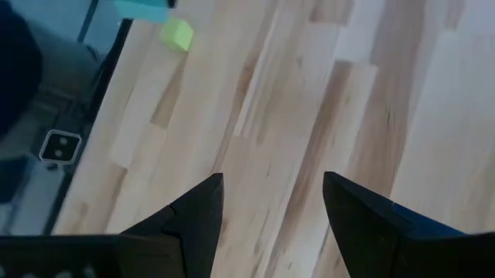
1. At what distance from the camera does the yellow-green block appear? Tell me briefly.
The range from the camera to the yellow-green block is 32.1 centimeters.
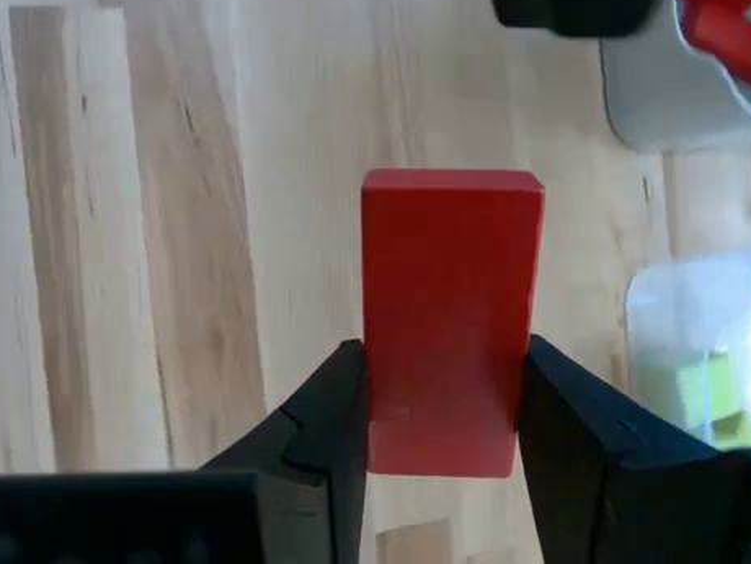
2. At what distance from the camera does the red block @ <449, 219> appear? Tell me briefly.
The range from the camera to the red block @ <449, 219> is 8.7 centimeters.
